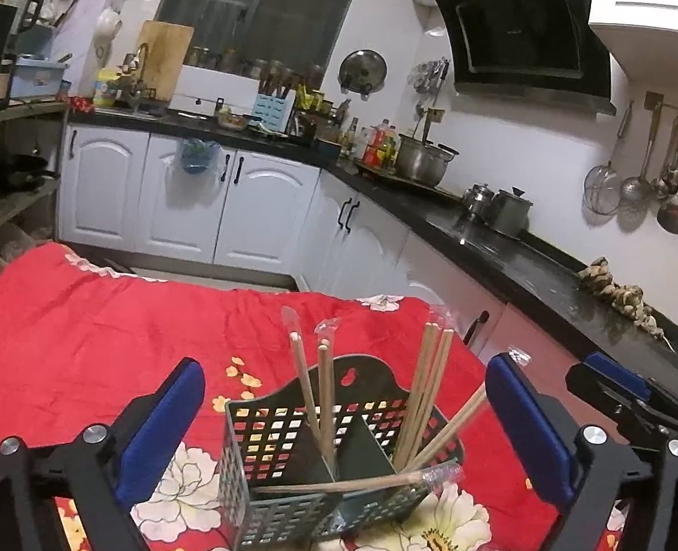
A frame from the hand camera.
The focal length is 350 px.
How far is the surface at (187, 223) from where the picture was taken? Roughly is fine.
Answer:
roughly 152 centimetres
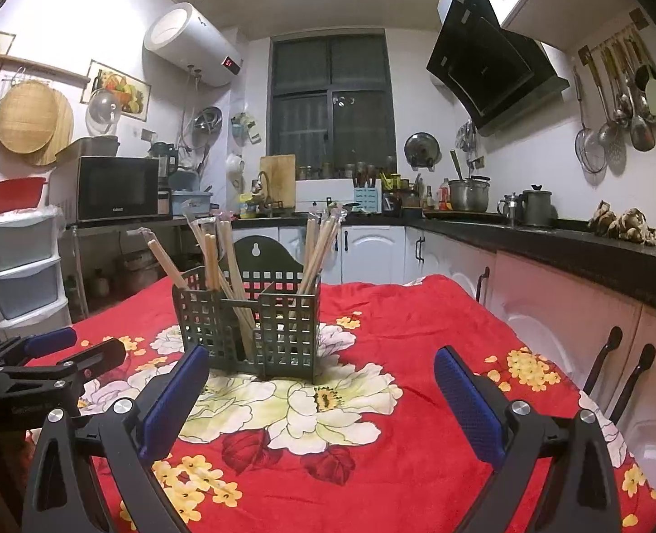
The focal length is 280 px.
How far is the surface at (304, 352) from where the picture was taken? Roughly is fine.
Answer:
roughly 30 centimetres
